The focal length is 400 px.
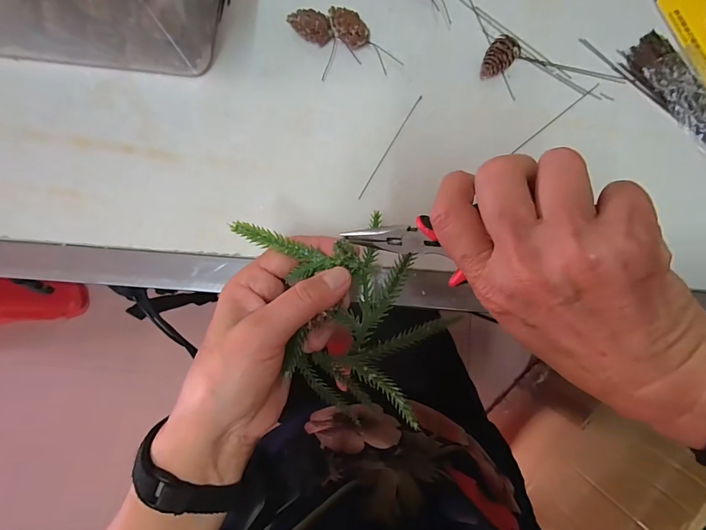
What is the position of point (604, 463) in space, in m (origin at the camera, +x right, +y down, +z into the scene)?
(0.440, 0.346, 0.685)

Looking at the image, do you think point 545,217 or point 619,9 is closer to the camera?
point 545,217

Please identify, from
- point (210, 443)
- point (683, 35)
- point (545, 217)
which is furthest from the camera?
point (683, 35)

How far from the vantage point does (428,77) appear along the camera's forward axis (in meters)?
0.325

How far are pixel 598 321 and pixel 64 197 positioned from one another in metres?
0.381

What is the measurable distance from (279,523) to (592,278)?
0.257 m

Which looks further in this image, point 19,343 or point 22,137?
point 19,343

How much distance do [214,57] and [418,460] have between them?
14.76 inches

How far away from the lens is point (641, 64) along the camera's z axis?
315mm

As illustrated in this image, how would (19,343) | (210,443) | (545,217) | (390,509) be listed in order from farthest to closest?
1. (19,343)
2. (390,509)
3. (210,443)
4. (545,217)

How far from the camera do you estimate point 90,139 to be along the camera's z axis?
330 millimetres

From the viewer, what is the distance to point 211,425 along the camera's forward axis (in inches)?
8.13

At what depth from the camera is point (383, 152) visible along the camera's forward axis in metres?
0.321

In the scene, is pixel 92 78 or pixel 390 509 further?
pixel 92 78

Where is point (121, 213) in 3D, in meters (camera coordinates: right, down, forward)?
(-0.184, -0.042, 0.323)

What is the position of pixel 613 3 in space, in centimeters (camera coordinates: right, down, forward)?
(22.0, -22.1, 32.3)

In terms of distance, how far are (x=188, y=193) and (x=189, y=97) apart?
0.265 ft

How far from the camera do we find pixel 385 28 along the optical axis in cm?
33.0

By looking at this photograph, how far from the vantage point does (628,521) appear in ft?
1.999

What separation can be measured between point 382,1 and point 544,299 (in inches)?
11.74

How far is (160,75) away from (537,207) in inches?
12.46

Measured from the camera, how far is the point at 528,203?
16.8 centimetres

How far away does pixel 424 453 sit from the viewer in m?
0.347
